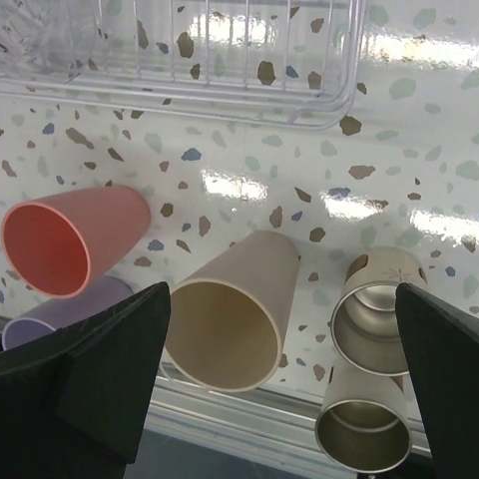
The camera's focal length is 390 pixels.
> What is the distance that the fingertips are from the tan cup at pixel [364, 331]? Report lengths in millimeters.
203
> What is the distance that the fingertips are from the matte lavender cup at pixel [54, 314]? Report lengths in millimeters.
269
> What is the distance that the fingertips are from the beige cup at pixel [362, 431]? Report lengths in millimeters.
275
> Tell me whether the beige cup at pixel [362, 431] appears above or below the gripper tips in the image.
below
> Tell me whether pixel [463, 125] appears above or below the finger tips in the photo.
above
